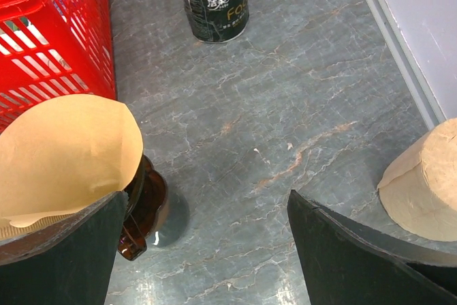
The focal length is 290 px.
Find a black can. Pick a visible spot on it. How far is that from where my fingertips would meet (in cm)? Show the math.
Where the fingertips would meet: pixel (205, 199), depth ≈ 14.9 cm
Black can: pixel (218, 13), depth ≈ 43.1 cm
Forward = object depth - fingertip depth = 43.1 - 14.9 = 28.2 cm
Right of the fingertips ≈ 1.5 cm
Down from the fingertips ≈ -23.9 cm
Total distance = √(forward² + right² + down²) = √(28.2² + 1.5² + (-23.9)²) = 37.0 cm
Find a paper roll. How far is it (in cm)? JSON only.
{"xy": [446, 185], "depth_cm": 27.1}
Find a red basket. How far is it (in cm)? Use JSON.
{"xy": [3, 61], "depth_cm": 33.1}
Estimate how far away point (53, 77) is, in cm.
37.4
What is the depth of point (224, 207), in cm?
40.4
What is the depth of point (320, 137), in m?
0.42
